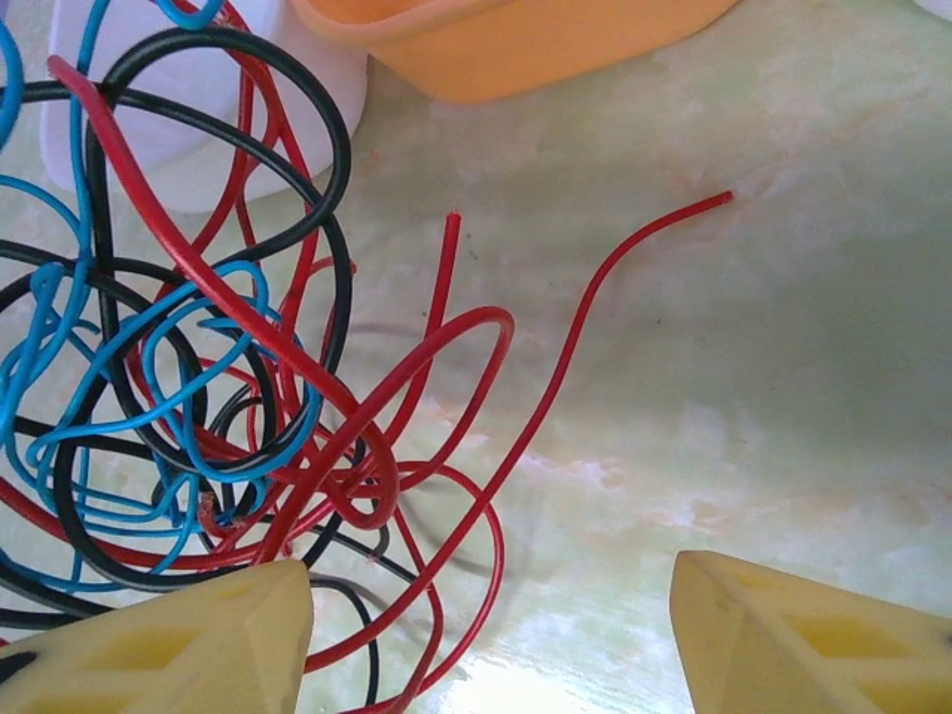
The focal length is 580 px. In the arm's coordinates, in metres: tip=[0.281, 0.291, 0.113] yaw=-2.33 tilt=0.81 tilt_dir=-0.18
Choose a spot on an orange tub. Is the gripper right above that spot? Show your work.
Orange tub: pixel (464, 51)
Going straight down, the gripper lands at: (651, 533)
Error right in the image ≈ -0.031 m
Error up in the image ≈ 0.149 m
Image right, in the arm's axes = (cos(yaw), sin(yaw)) = (cos(-2.33), sin(-2.33)) = (-0.688, -0.725)
Image up, in the arm's axes = (-sin(yaw), cos(yaw)) = (0.725, -0.688)
Move = error right · image right + error up · image up = -0.031 · (-0.688, -0.725) + 0.149 · (0.725, -0.688) = (0.129, -0.080) m
New position = tip + move = (0.281, 0.291) + (0.129, -0.080) = (0.410, 0.211) m
Distance to move = √(0.129² + (-0.080)²) = 0.152 m
Lined up (within 0.02 m)? 0.152 ≥ 0.02, so no
